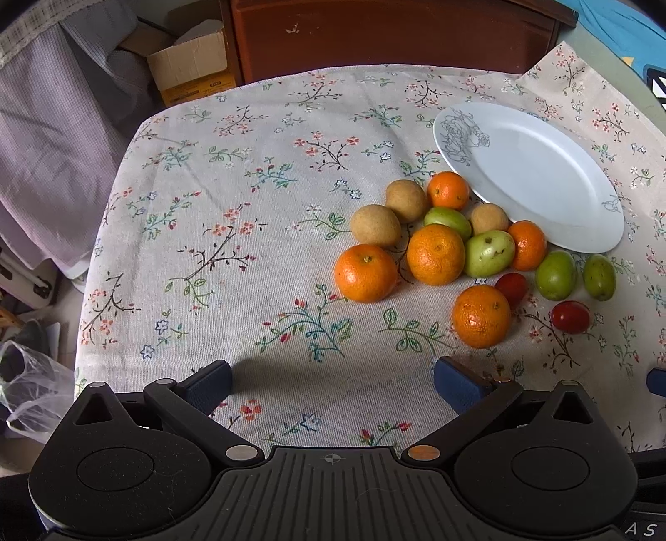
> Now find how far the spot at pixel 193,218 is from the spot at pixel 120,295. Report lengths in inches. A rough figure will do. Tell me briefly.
Roughly 3 inches in a straight line.
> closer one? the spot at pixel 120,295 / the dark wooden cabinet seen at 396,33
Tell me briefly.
the spot at pixel 120,295
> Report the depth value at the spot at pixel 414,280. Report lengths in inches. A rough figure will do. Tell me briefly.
Somewhere near 7 inches.
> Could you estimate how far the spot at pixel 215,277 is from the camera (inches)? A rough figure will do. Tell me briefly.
Roughly 7 inches from the viewpoint.
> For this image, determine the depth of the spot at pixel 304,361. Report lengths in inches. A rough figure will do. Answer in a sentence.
I'd estimate 6 inches.
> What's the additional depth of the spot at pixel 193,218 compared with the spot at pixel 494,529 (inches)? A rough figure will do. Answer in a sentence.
It's 7 inches farther away.
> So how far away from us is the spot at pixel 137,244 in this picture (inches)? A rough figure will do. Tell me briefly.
Depth: 8 inches.
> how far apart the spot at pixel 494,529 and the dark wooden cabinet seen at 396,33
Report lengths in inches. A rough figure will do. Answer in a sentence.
I'd say 17 inches.
